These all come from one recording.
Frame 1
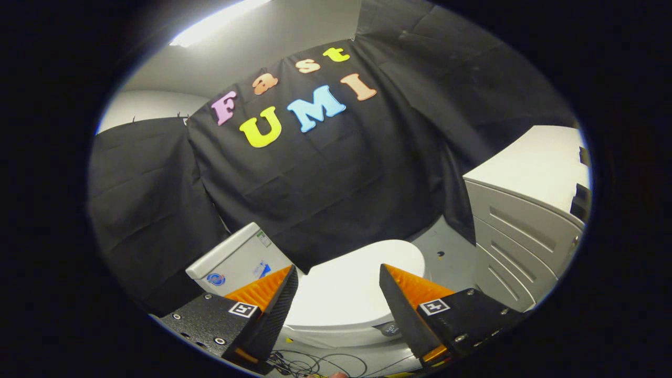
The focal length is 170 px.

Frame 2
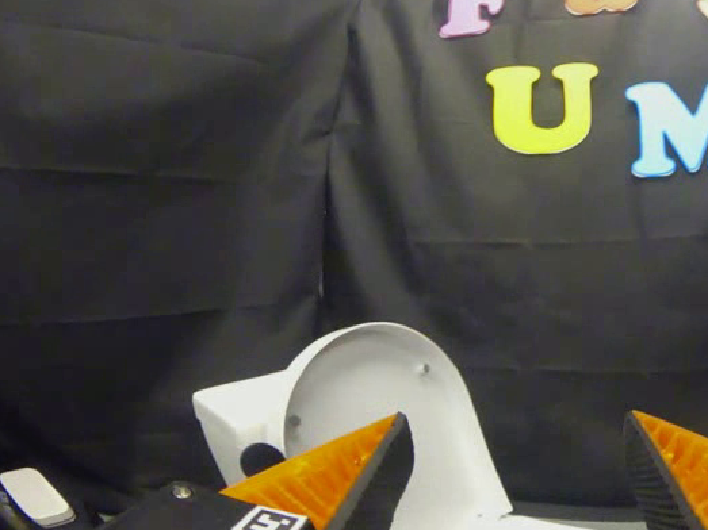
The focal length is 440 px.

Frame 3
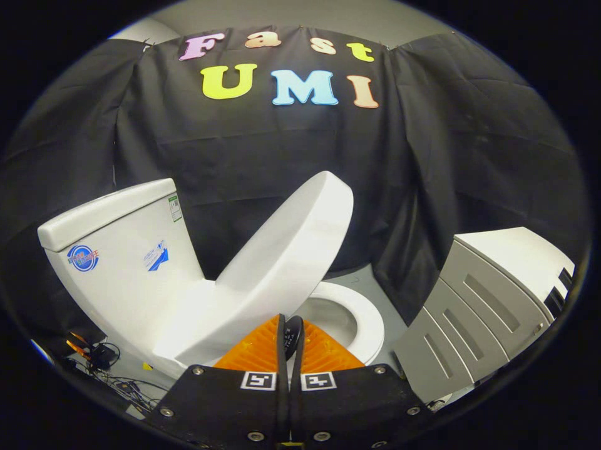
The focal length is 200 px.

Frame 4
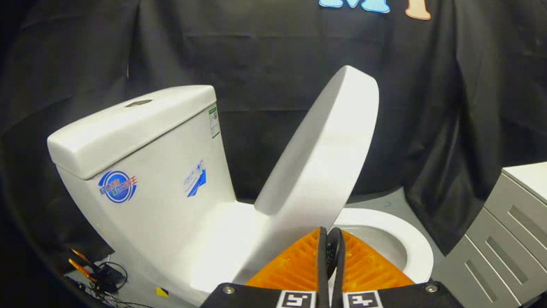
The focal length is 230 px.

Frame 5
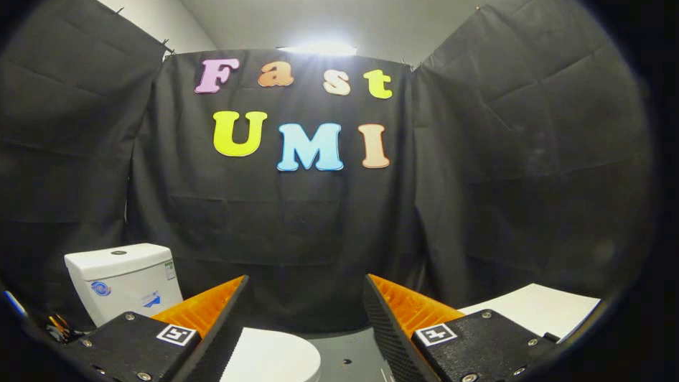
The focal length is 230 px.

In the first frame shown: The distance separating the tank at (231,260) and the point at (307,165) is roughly 827 millimetres.
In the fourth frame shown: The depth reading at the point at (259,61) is 918 millimetres.
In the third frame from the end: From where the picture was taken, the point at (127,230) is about 237 millimetres away.
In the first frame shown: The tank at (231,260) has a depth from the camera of 360 millimetres.
